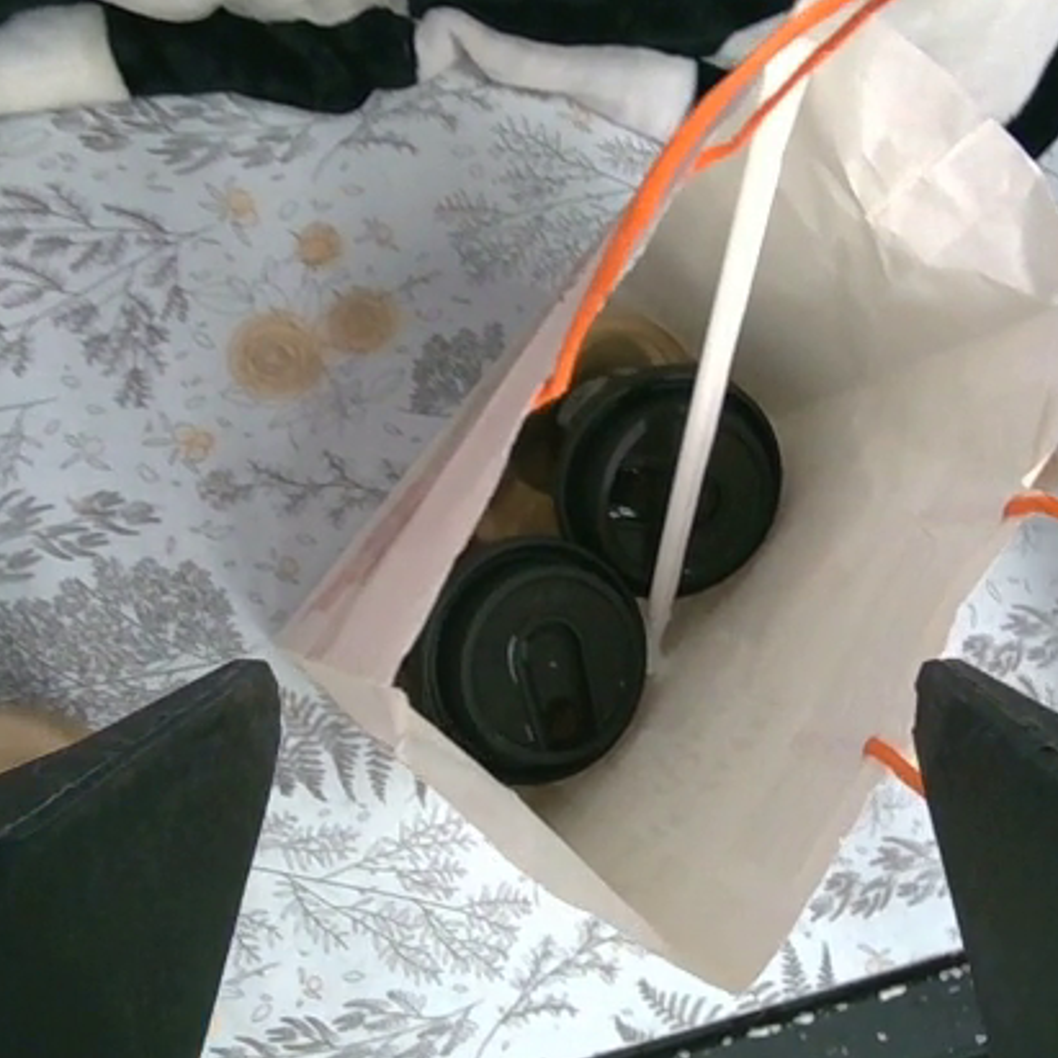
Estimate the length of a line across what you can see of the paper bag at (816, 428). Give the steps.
Physical span ≈ 22.4 cm
Opposite edges: (492, 838), (1028, 163)
Apparent span = √((1028 − 492)² + (838 − 163)²) = 862 px
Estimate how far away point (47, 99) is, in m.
0.460
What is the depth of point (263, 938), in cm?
46.8
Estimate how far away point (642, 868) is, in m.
0.322
